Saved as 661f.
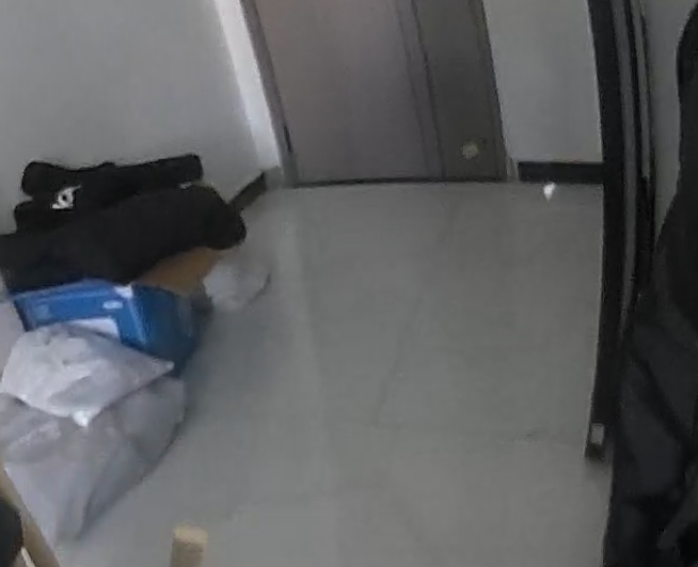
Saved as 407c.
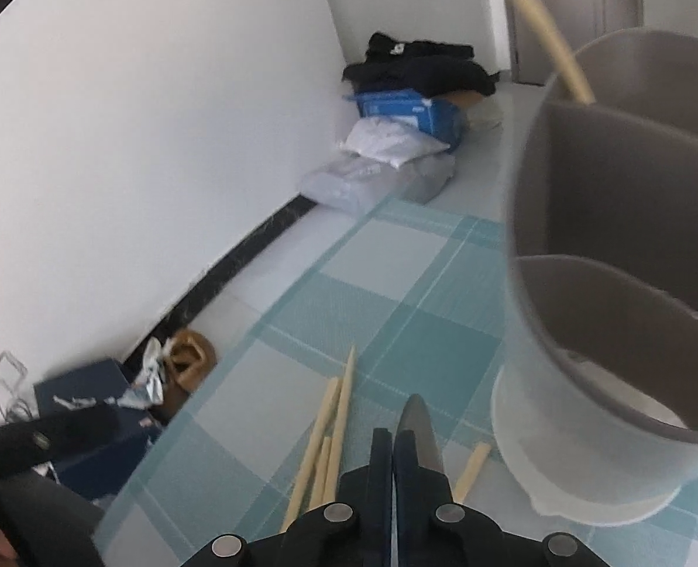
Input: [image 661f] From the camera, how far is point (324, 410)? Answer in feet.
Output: It's about 3.9 ft away.
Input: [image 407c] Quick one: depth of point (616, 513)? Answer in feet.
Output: Estimated at 0.3 ft.
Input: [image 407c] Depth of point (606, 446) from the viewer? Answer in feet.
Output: Close to 0.2 ft.
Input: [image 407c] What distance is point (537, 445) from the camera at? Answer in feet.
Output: It's roughly 0.3 ft from the lens.
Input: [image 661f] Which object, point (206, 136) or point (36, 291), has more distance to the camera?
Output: It's point (206, 136).
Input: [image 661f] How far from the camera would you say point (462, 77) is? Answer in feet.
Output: Maybe 7.2 ft.
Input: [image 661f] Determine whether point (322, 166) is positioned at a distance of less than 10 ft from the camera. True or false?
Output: True
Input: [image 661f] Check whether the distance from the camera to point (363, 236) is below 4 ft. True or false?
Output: False
